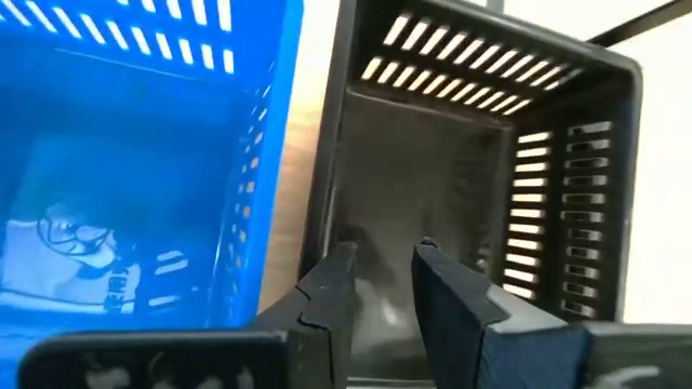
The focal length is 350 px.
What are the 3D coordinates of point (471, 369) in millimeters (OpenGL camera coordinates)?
(23, -32, -65)

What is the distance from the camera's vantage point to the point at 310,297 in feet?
0.225

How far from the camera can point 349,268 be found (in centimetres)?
8.5

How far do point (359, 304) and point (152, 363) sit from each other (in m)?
0.186

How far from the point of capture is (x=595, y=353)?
0.121 feet

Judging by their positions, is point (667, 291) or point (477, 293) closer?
point (477, 293)

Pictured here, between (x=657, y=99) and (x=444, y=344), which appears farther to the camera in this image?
(x=657, y=99)

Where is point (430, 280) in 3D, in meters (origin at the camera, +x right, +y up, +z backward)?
(0.019, -0.021, -0.086)

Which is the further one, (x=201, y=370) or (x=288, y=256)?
(x=288, y=256)

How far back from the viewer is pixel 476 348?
64mm

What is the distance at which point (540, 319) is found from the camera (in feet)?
0.203

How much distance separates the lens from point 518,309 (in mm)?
65

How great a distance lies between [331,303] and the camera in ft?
0.220

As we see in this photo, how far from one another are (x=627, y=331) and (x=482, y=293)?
36 mm

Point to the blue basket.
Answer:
[130,162]

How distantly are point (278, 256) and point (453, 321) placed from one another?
134 millimetres

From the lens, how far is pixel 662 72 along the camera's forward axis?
1.000ft

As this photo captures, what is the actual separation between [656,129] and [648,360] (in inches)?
13.94
